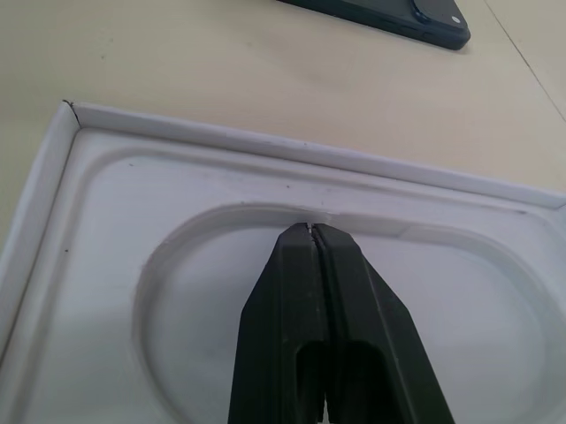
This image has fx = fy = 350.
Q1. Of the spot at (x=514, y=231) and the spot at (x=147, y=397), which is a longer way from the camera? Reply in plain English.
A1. The spot at (x=514, y=231) is deeper.

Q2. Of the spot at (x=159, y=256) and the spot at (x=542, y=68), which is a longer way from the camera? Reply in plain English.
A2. The spot at (x=542, y=68) is deeper.

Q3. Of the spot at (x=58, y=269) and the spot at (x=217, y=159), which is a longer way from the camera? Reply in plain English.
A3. The spot at (x=217, y=159) is deeper.

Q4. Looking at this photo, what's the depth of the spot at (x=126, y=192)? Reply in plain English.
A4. I'd say 3.7 in.

